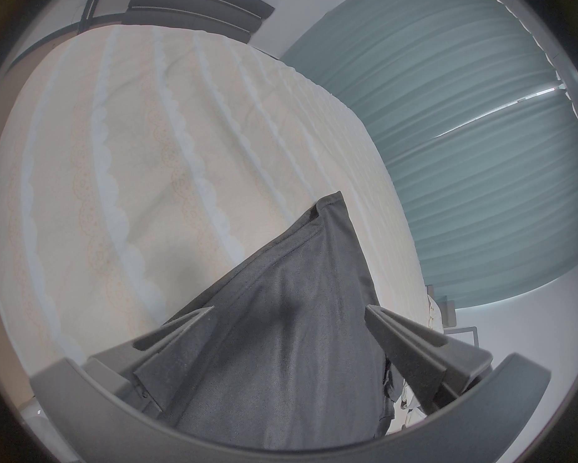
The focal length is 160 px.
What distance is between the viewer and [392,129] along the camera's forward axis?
106.3 centimetres

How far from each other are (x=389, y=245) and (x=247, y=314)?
0.496 m

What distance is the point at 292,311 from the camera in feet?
0.496

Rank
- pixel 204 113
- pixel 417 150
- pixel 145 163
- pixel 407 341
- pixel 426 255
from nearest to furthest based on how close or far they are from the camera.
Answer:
pixel 407 341
pixel 145 163
pixel 204 113
pixel 417 150
pixel 426 255

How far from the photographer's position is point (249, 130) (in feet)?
0.632

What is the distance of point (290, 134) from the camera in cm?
25.7

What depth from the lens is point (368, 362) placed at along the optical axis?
0.718 ft

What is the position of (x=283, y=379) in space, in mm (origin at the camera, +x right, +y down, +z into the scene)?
(-5, 141, 121)

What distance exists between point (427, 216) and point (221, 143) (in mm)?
1594

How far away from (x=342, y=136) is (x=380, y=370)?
635 millimetres

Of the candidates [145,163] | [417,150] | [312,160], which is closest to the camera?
[145,163]

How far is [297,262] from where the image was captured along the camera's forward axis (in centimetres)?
17.3

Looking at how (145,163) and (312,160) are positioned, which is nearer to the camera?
(145,163)

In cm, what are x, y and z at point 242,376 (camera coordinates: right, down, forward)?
(-3.7, 11.6, 10.0)

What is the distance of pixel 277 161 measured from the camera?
0.694 feet

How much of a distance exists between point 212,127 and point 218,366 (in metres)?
0.226

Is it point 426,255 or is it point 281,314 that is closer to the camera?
point 281,314

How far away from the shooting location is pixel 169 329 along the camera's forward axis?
0.198 feet

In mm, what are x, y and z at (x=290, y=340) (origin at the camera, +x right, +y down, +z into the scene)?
(1, 106, 139)

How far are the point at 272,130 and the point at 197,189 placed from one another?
16.6cm

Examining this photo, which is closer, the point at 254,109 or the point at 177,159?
the point at 177,159

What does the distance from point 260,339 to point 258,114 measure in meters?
0.291

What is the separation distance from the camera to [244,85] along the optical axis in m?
0.212
